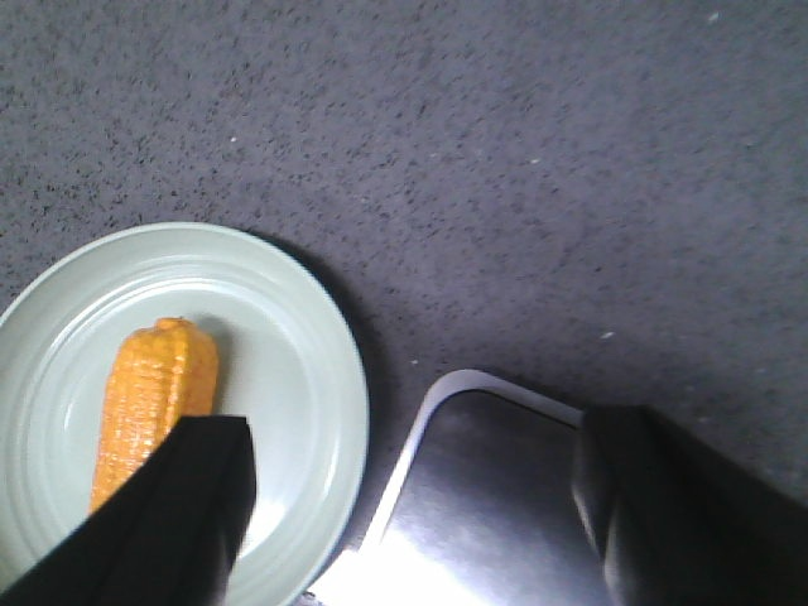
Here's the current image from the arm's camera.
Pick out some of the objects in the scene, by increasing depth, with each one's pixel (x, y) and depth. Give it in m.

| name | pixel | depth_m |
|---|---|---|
| orange corn cob | [166, 371] | 0.269 |
| light green plate | [292, 365] | 0.302 |

